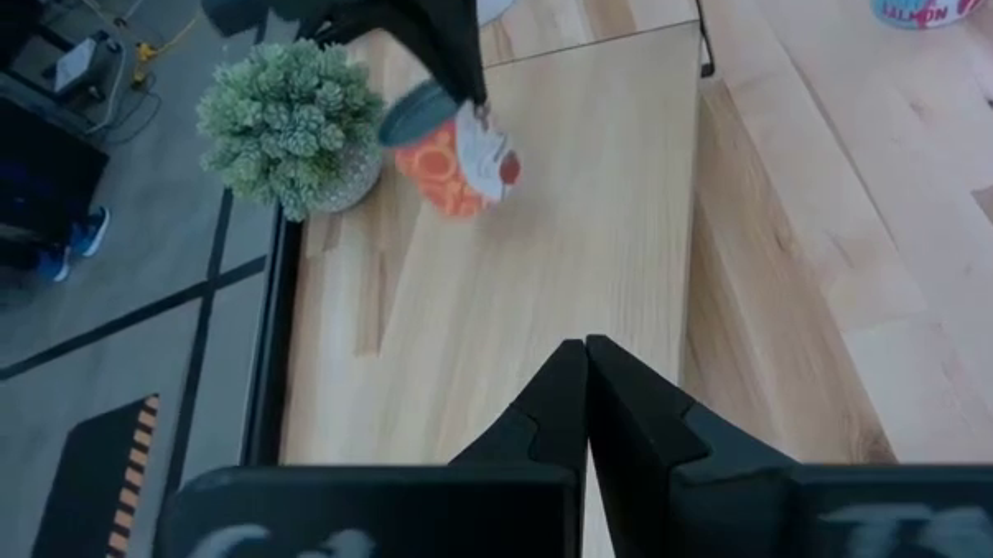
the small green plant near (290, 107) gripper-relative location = left: 19.5 cm, then up: 3.2 cm, then forward: 32.4 cm
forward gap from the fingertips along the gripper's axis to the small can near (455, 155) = 18.4 cm
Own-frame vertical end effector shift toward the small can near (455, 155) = up
